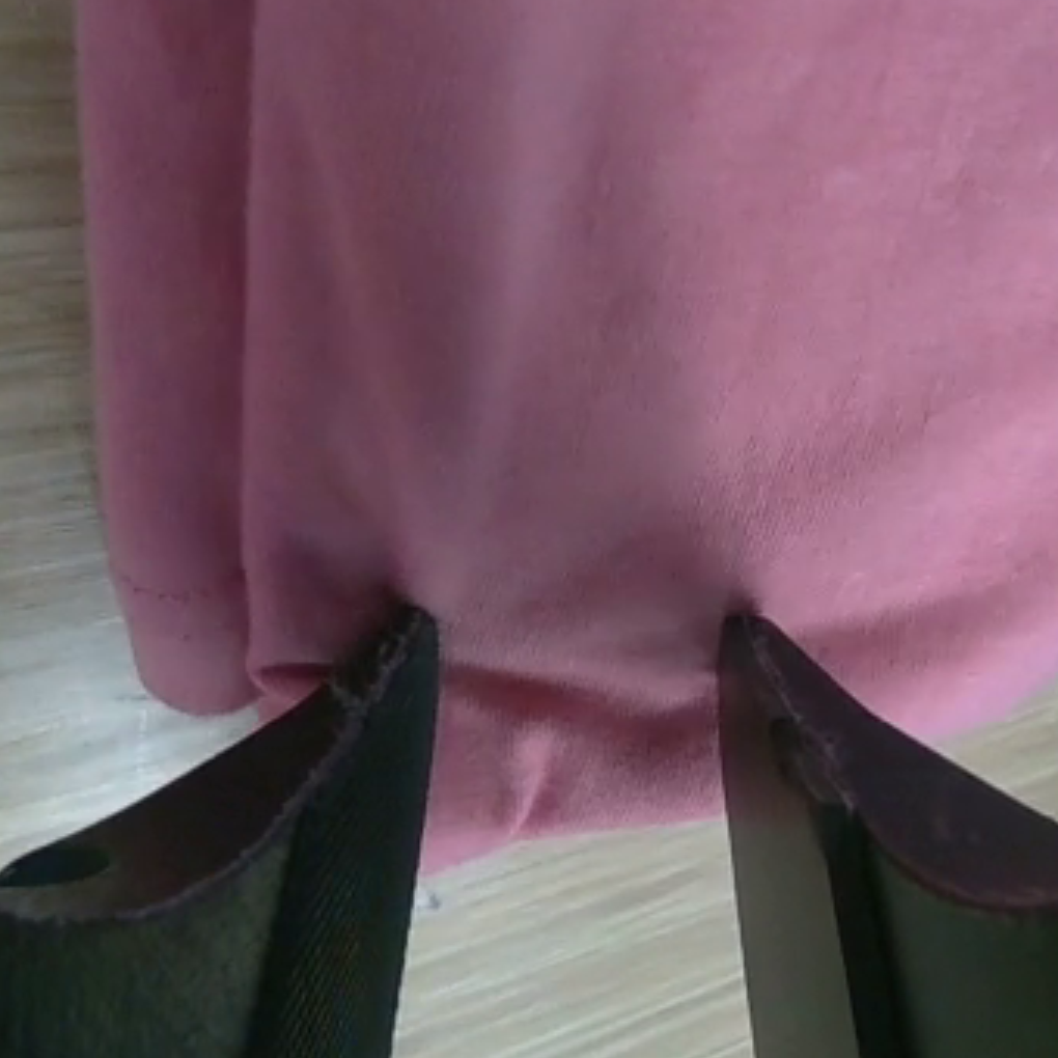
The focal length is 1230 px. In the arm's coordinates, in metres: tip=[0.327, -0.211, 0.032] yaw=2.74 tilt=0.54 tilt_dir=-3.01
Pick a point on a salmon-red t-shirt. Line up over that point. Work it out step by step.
Salmon-red t-shirt: pixel (795, 194)
Spot straight below the gripper: (581, 628)
Error right in the image ≈ 0.026 m
Error up in the image ≈ 0.052 m
Image right, in the arm's axes = (cos(yaw), sin(yaw)) = (cos(2.74), sin(2.74)) = (-0.920, 0.391)
Image up, in the arm's axes = (-sin(yaw), cos(yaw)) = (-0.391, -0.920)
Move = error right × image right + error up × image up = 0.026 × (-0.920, 0.391) + 0.052 × (-0.391, -0.920) = (-0.044, -0.038) m
Target = tip + move = (0.327, -0.211) + (-0.044, -0.038) = (0.283, -0.249) m
Distance to move = √((-0.044)² + (-0.038)²) = 0.058 m
Lined up before the move (within 0.02 m)? 0.058 ≥ 0.02, so no
